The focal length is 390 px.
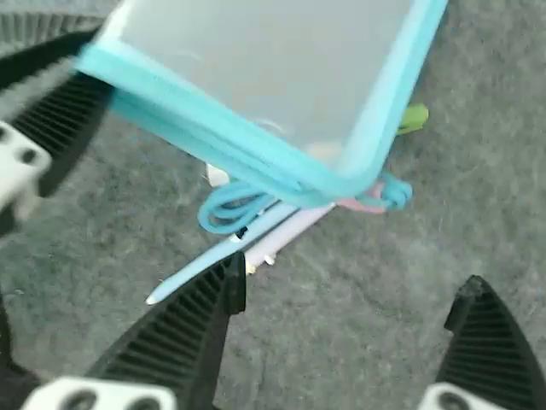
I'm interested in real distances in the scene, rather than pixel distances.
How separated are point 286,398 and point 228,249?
11.8cm

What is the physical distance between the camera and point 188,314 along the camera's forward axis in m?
0.103

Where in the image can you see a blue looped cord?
(232, 206)

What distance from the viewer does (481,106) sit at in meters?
0.246

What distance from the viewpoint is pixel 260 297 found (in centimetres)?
26.6

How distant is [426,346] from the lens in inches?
10.80

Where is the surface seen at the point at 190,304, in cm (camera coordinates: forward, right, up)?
(10.7, -2.1, -2.8)

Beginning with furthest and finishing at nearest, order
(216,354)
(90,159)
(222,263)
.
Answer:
(90,159) > (222,263) > (216,354)

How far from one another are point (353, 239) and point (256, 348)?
0.336ft

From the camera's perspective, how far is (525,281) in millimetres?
267

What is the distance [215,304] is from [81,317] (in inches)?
7.97

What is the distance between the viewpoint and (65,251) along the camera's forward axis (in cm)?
26.0

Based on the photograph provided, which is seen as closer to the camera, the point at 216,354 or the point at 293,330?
the point at 216,354

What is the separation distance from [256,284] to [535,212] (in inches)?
7.59

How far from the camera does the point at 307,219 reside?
25.4 cm

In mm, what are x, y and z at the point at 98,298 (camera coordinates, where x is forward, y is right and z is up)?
(266, -116, -67)

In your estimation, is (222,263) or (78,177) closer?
(222,263)

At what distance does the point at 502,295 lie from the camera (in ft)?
0.882
